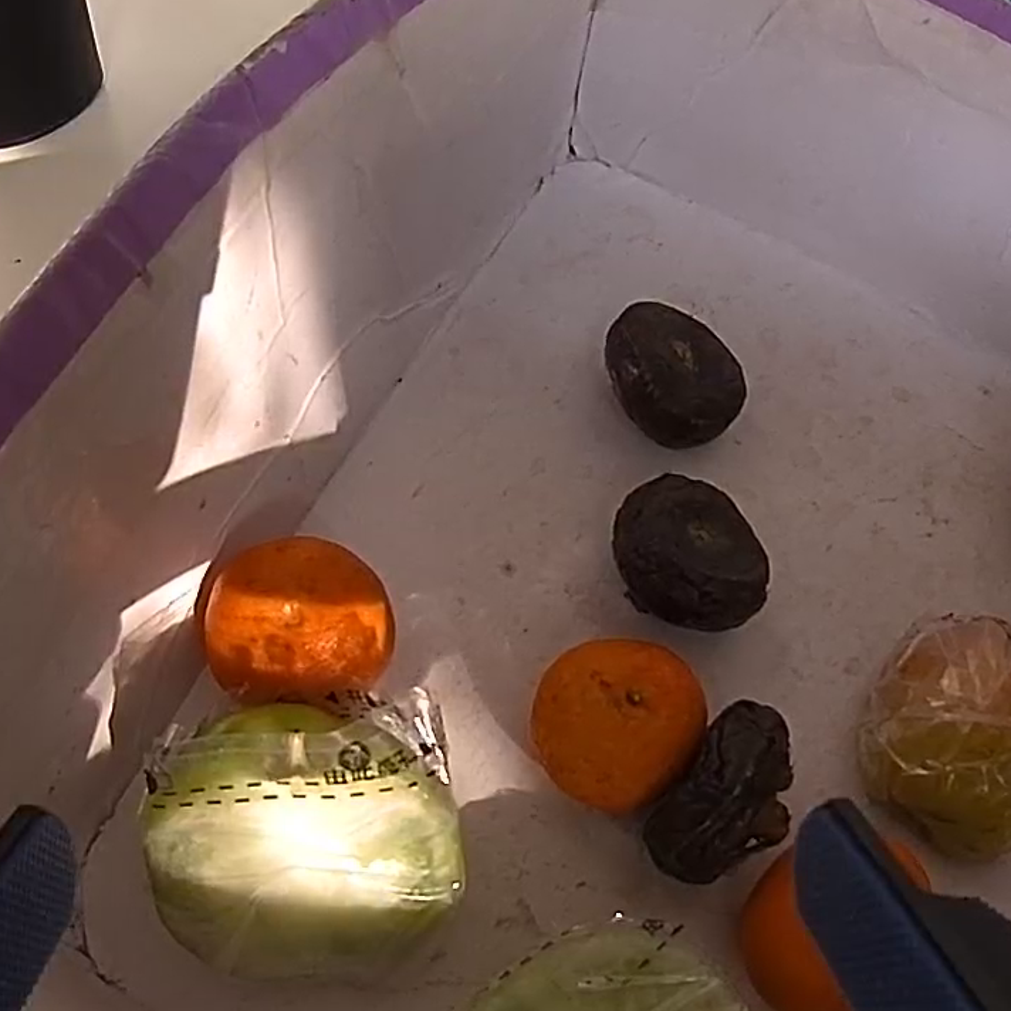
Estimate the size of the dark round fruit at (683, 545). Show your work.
Real size ≈ 3.9 cm
Edges: (651, 480), (725, 629)
Apparent size = √((725 - 651)² + (629 - 480)²) = 166 px
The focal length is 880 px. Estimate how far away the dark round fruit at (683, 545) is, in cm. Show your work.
Depth = focal length × real size / apparent size = 880 × 3.9 / 166 = 20.7 cm
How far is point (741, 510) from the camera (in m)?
0.230
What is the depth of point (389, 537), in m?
0.225
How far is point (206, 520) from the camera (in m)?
0.187
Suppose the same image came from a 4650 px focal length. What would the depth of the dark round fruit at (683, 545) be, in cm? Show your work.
Depth = focal length × real size / apparent size = 4650 × 3.9 / 166 = 109.2 cm
